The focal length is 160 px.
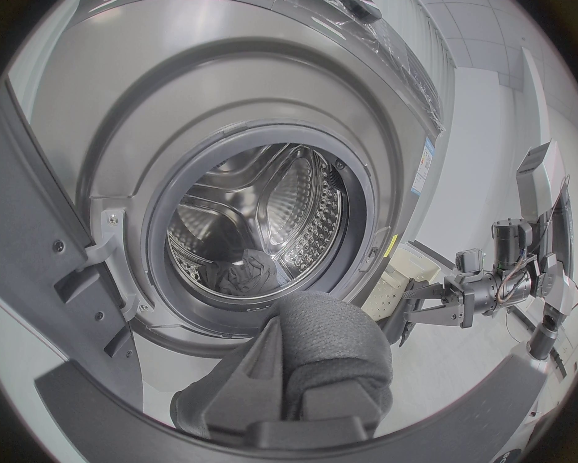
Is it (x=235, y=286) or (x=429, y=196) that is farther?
(x=429, y=196)

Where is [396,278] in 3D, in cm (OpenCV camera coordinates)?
(38.7, 16.7, 49.7)

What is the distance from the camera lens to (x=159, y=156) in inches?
3.86

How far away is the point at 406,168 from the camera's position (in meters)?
0.22

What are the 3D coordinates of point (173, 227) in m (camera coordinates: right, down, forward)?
(-0.321, -0.013, 0.389)

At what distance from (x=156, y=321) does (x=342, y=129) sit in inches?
13.25

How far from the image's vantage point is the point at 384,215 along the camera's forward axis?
26.1 cm

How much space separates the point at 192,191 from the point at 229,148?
327mm

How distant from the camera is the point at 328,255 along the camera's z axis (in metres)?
0.34

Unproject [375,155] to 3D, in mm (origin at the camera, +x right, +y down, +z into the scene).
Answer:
(118, -104, 191)

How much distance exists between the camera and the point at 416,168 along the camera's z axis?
0.771 feet

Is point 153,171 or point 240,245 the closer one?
point 153,171

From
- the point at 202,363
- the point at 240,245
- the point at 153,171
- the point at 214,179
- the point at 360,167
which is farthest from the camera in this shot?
the point at 240,245

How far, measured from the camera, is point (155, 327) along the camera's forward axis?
0.17m

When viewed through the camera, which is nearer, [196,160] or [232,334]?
[196,160]

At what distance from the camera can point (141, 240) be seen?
0.11 metres

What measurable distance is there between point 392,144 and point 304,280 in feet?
1.00

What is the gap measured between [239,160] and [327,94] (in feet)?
1.00

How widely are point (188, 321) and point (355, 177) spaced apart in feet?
0.96

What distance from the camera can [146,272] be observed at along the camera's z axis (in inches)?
4.93

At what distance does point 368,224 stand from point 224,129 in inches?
9.23

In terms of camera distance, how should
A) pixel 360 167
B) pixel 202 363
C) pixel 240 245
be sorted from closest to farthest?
pixel 360 167 → pixel 202 363 → pixel 240 245

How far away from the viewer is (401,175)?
0.735 ft
